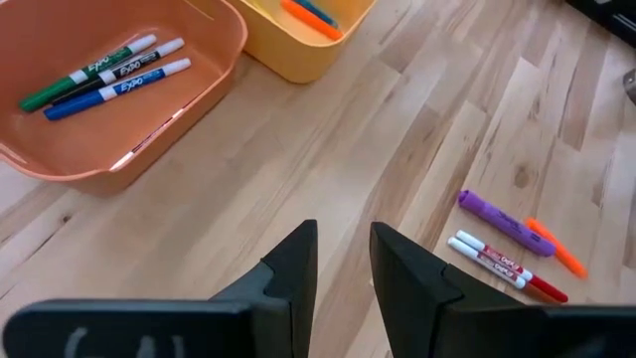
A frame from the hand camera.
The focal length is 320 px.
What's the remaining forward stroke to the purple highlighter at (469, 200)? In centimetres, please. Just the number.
23.0
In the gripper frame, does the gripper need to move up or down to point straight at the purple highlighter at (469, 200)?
down
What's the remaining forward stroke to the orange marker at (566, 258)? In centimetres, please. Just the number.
21.8
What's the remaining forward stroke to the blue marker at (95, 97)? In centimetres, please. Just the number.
20.6
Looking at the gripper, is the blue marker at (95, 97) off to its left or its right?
left
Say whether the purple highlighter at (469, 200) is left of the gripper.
No.
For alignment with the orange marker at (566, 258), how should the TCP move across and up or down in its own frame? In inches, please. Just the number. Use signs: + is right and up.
10.7, -5.9
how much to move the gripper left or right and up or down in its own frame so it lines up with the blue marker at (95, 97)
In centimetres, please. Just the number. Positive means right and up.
-21.8, 2.8
